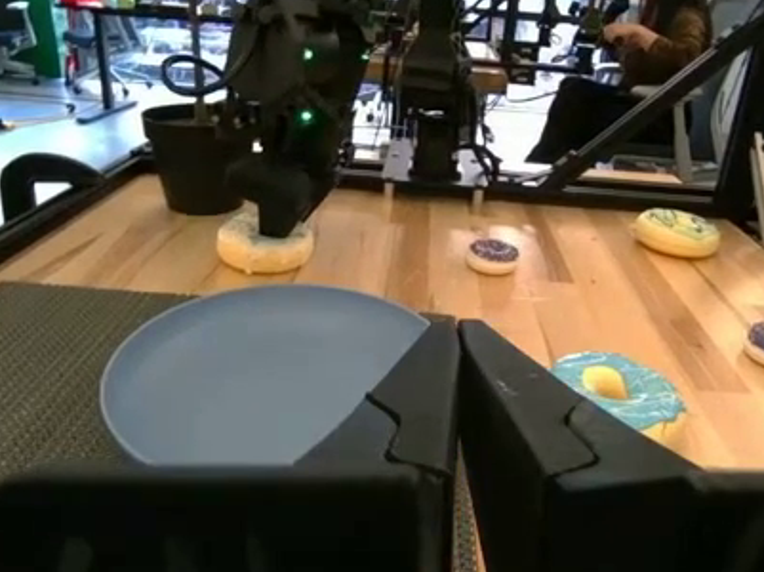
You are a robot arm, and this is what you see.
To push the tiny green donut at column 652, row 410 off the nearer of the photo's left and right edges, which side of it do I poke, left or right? left
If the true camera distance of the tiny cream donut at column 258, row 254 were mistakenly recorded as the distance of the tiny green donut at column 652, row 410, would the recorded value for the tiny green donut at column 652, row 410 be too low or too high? too high
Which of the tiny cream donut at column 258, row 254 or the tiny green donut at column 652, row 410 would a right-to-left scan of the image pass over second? the tiny cream donut
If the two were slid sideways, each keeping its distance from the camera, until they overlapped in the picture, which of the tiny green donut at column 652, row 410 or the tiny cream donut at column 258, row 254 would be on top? the tiny green donut
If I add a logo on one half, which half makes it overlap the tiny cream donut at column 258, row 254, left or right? left
